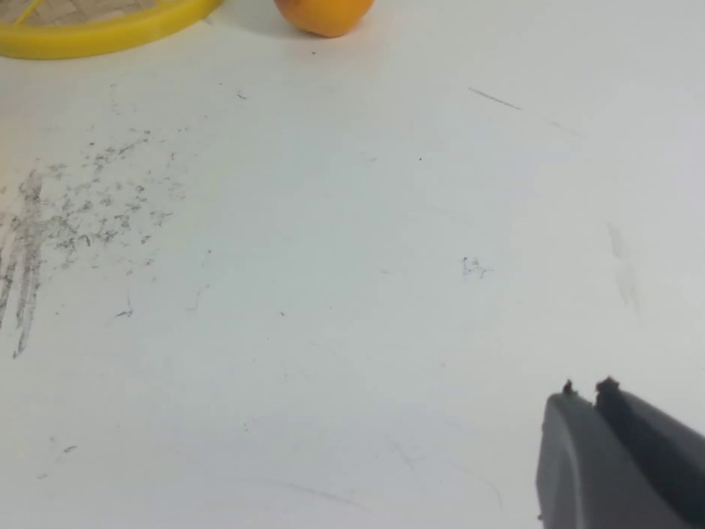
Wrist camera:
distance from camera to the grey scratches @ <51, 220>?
About 34.7 centimetres
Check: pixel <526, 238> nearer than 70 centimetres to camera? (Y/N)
Y
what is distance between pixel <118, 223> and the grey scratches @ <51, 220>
About 3.7 centimetres
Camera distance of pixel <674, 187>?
About 33.5 centimetres
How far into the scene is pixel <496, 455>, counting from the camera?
About 23.8 centimetres
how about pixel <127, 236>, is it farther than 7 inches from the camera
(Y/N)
Y
